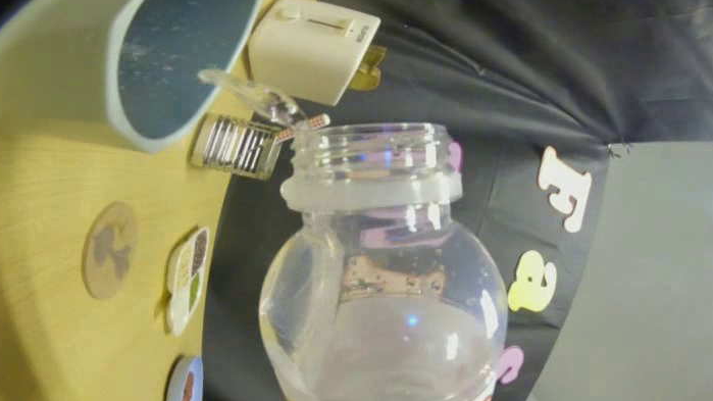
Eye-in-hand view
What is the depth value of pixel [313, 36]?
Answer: 373 millimetres
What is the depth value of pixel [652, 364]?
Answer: 853 millimetres
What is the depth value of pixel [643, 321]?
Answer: 969 millimetres
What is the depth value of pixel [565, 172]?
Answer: 1154 millimetres
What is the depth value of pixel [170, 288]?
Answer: 335 millimetres
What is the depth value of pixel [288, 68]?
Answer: 416 millimetres
